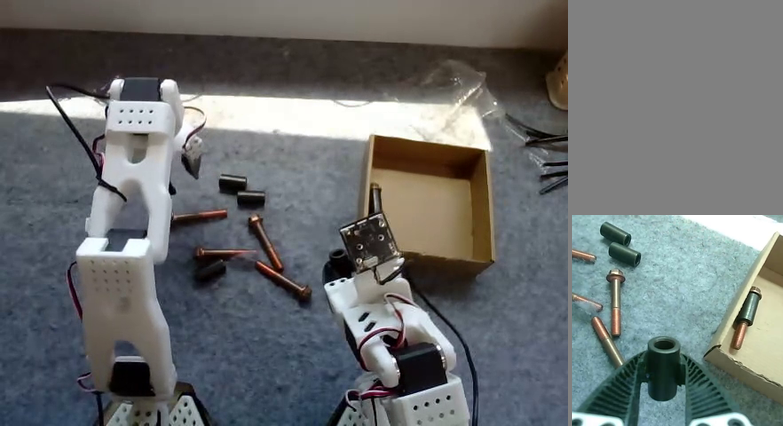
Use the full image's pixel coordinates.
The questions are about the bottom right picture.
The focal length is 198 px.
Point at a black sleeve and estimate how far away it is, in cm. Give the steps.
Position in the image: (663, 375)
Edge pixels: (647, 369), (680, 367)
Size in the image = sqrt((680 - 647)^2 + (369 - 367)^2) = 33 px
True size ≈ 1.9 cm
Depth = focal length * true size / size in the image = 198 * 1.9 / 33 = 11.4 cm
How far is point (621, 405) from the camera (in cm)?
8.1
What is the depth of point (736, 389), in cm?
19.7
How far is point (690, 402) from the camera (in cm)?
8.4
